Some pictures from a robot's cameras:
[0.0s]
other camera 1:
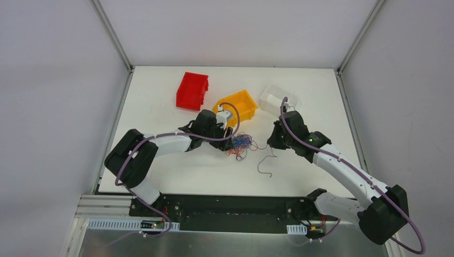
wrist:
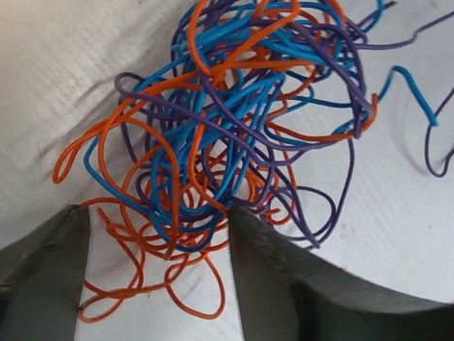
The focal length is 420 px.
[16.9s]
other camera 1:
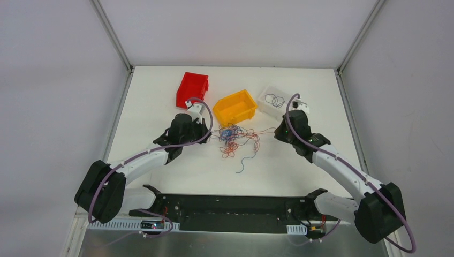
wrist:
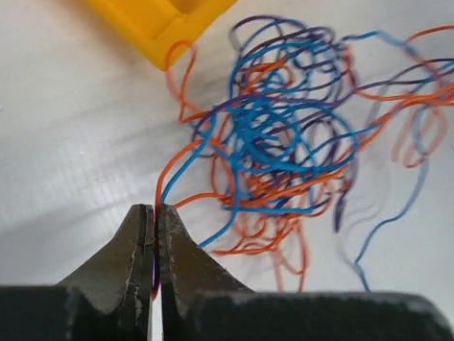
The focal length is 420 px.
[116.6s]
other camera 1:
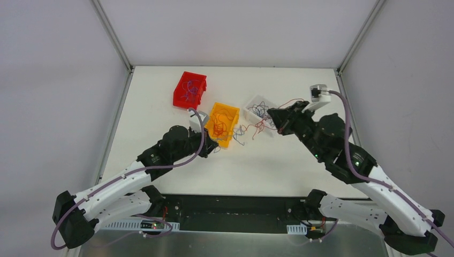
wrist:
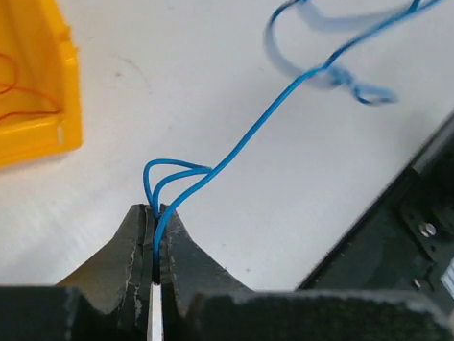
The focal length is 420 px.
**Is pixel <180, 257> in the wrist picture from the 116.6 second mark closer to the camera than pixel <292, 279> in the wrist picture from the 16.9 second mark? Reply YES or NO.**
YES

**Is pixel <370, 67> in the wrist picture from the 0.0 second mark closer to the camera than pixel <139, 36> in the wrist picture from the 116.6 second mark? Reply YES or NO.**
YES

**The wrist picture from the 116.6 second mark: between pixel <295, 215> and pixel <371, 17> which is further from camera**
pixel <371, 17>

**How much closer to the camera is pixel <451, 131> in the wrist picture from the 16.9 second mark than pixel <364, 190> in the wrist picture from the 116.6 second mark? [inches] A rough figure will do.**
3 inches

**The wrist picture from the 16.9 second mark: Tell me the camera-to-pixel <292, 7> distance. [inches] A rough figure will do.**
11 inches

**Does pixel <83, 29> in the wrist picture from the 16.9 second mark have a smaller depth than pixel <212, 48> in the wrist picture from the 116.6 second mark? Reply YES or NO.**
YES

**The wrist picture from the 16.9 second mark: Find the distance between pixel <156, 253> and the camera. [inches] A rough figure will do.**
4 inches

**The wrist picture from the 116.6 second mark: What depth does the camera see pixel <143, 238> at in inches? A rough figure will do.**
4 inches

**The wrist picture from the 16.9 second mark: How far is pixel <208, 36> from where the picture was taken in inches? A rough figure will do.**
10 inches

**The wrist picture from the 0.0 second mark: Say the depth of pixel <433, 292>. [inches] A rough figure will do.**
11 inches

